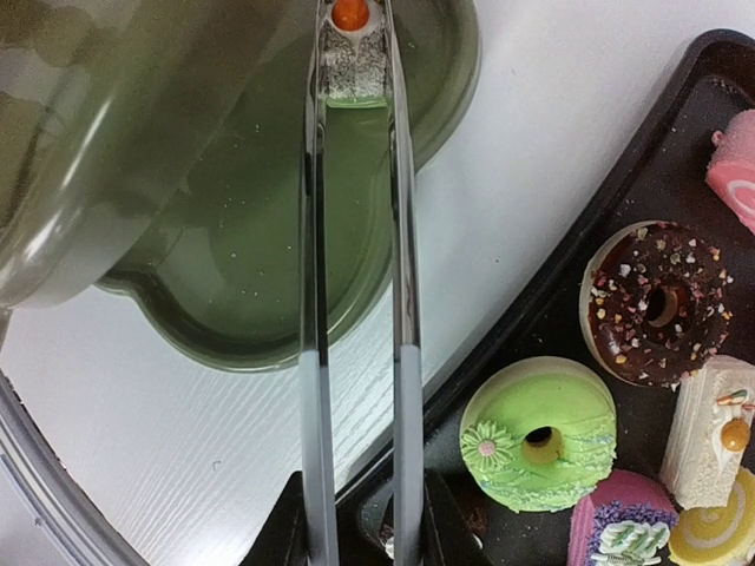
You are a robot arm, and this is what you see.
Seen from the camera, would moving leftward make the gripper's sideways miss of the chocolate donut at (x=655, y=304) worse?
yes
If the gripper swept sideways toward the chocolate donut at (x=655, y=304), which of its sides, right or left, would the gripper reach last, as seen from the camera?
right
